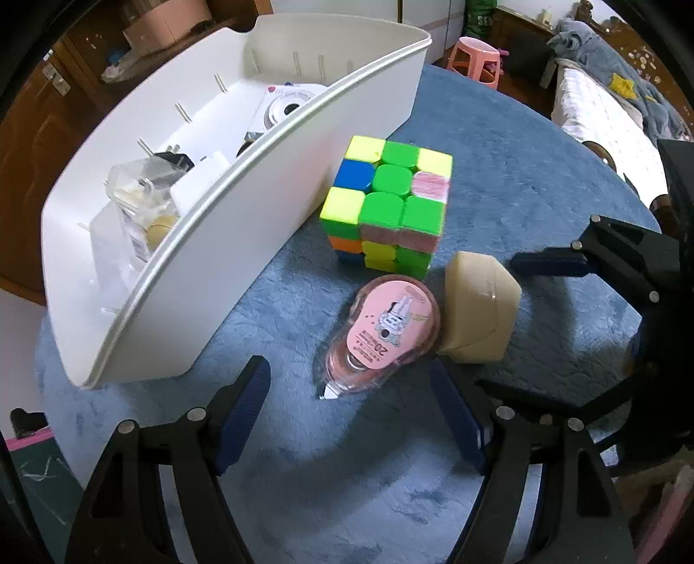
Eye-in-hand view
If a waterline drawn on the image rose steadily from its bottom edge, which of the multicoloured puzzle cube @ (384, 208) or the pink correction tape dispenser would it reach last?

the multicoloured puzzle cube

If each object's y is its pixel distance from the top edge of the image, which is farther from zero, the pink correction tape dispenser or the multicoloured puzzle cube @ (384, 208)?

the pink correction tape dispenser

